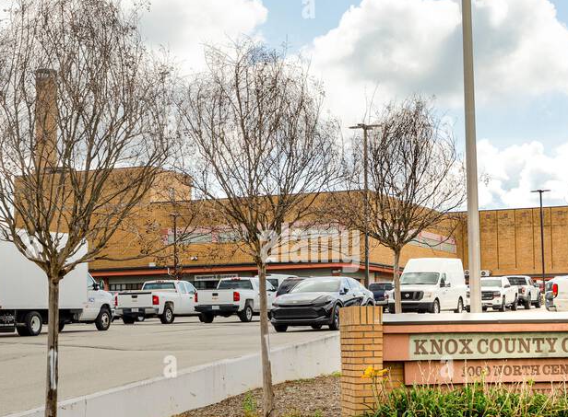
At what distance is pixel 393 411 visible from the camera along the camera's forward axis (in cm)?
943

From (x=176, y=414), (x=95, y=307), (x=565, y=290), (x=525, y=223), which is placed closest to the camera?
(x=176, y=414)

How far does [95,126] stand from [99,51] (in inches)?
27.4

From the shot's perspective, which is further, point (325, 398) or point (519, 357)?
point (325, 398)

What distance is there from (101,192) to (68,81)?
1.02 meters

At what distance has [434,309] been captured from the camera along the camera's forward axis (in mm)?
32440

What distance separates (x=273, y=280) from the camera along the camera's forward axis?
39.4 m

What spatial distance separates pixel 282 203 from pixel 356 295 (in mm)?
16033

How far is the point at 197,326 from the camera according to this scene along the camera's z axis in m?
32.4

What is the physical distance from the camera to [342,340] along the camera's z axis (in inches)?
417

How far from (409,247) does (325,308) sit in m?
40.8

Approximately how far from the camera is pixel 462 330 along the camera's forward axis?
10527mm

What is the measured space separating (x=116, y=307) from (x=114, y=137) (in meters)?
28.1

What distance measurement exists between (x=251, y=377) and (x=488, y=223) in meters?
64.2

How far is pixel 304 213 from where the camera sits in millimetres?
14270

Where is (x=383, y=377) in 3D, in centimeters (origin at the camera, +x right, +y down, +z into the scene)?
(108, 185, 1022)

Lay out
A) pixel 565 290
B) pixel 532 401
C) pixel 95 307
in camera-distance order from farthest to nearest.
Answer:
1. pixel 95 307
2. pixel 565 290
3. pixel 532 401

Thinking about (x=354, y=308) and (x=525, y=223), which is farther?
(x=525, y=223)

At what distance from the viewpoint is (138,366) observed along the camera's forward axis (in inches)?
625

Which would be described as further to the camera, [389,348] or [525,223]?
[525,223]

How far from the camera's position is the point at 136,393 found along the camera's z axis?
11.9m

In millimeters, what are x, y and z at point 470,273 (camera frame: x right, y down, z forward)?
(2358, 826, 11913)

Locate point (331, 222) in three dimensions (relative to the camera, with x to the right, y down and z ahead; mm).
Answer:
(1133, 335, 22643)
